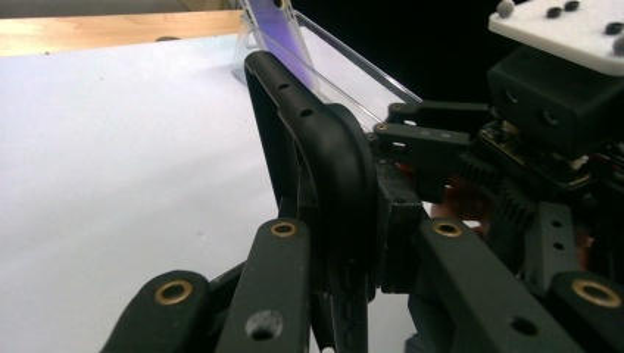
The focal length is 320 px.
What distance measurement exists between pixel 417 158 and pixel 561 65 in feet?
0.223

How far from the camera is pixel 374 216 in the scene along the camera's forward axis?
8.4cm

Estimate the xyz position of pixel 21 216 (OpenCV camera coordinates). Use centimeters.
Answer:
(-18.9, 2.6, 20.6)

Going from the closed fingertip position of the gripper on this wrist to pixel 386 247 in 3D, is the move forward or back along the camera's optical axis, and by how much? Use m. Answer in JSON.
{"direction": "back", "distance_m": 0.030}

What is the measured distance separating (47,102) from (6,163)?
0.242ft

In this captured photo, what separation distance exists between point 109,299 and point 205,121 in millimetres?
189

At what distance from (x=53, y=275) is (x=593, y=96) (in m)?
0.281

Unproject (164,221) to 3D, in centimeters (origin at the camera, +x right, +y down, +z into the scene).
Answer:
(-11.2, 3.4, 24.0)

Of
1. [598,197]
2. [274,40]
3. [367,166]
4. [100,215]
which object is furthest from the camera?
[274,40]

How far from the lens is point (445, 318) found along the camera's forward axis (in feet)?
0.228

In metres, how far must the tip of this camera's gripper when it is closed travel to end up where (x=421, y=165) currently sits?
0.070

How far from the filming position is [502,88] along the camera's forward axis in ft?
0.460

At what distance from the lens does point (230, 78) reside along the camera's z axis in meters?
0.391

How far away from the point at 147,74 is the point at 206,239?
0.698 feet

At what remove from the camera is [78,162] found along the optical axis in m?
0.246

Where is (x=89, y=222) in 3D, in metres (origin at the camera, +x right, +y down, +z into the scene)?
(-0.154, 0.032, 0.219)

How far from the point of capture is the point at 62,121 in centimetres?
26.7

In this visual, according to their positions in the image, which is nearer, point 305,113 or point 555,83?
point 305,113

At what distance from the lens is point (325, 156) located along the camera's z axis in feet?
0.263

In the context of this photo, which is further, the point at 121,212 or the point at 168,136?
the point at 168,136

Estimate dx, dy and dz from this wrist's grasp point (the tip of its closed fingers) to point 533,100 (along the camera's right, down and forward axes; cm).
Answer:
(7.9, -3.2, 1.6)

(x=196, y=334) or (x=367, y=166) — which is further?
(x=367, y=166)

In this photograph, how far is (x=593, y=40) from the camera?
112 millimetres

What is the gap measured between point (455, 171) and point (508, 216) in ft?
0.155

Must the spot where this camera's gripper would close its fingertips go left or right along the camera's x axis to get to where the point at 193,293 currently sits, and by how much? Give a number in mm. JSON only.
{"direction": "left", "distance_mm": 32}

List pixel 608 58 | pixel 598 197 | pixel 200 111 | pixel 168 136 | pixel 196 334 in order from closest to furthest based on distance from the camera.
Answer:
pixel 196 334 → pixel 608 58 → pixel 598 197 → pixel 168 136 → pixel 200 111

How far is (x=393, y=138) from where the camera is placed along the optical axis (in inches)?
6.54
